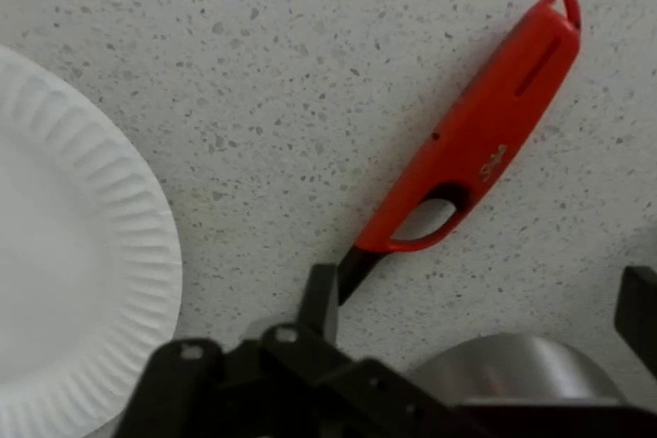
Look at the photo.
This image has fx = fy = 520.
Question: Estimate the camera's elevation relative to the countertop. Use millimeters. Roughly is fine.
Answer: 260 millimetres.

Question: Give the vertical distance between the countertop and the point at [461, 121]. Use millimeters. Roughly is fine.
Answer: 28 millimetres.

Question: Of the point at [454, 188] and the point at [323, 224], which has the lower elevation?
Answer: The point at [323, 224].

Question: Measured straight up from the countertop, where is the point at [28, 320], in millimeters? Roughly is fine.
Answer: 0 millimetres.

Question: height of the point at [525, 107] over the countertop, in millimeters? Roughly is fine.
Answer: 30 millimetres.

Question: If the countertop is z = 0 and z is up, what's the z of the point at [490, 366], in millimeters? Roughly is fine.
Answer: 23 millimetres.

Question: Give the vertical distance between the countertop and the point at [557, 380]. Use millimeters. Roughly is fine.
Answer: 45 millimetres.

